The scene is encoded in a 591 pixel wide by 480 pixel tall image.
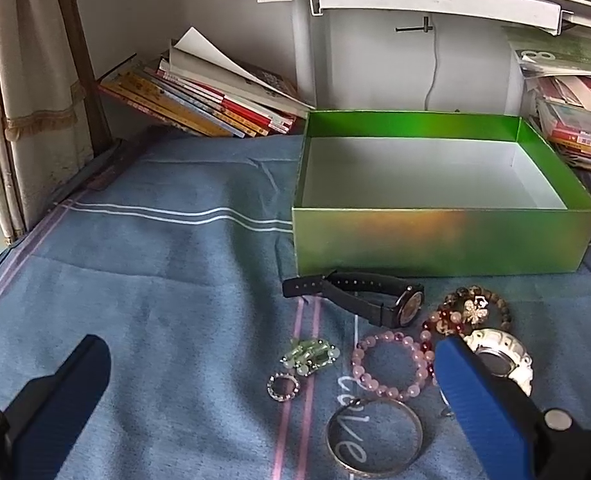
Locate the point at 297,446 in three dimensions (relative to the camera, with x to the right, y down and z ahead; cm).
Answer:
(0.3, 12.8, 22.2)

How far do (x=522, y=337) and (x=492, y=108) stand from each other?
1.652 ft

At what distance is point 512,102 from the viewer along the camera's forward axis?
544 millimetres

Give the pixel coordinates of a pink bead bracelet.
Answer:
(390, 364)

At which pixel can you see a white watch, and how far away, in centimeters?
(505,362), 24.5 centimeters

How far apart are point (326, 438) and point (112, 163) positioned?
48.9 cm

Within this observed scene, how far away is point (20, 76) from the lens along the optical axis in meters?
0.338

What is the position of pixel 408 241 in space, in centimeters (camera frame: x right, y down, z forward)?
(8.9, 0.2, 30.4)

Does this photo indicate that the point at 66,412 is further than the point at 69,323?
No

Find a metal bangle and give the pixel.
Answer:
[374,436]

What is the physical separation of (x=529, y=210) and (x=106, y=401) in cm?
35.1

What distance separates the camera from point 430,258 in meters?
0.313

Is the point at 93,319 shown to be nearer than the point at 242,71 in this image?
Yes

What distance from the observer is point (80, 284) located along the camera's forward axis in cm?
34.5

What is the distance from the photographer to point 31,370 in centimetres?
26.3

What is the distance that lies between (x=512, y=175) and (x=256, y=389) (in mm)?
395

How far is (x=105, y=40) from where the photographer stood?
0.523 metres

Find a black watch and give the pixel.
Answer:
(372,298)

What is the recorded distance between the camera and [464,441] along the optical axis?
0.212 meters

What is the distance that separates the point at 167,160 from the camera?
0.539 m

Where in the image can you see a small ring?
(284, 387)

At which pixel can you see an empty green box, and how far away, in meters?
(444, 237), 0.298 meters

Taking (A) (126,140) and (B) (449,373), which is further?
(A) (126,140)
